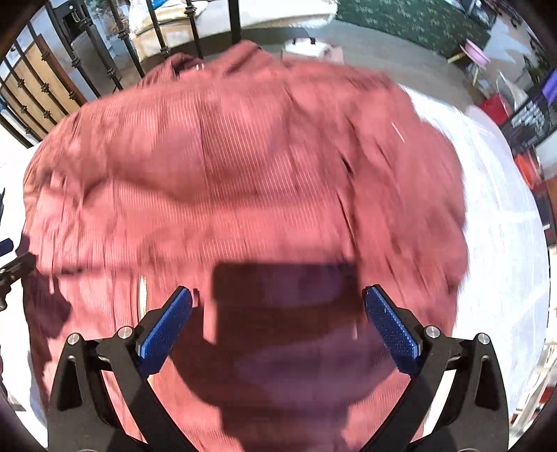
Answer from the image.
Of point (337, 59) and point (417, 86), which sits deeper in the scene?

point (417, 86)

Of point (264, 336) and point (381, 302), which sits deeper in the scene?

point (264, 336)

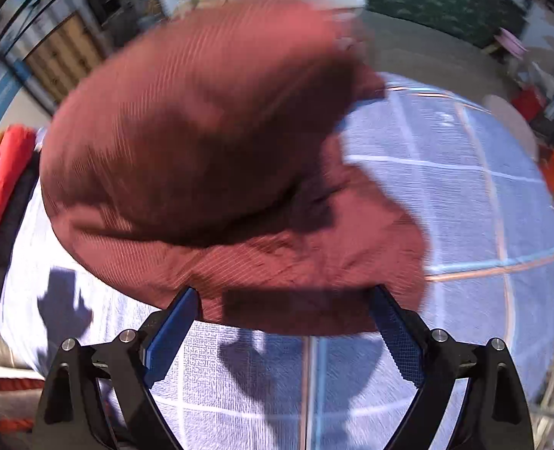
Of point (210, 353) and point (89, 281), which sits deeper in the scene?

point (89, 281)

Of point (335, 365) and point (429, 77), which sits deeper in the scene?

point (429, 77)

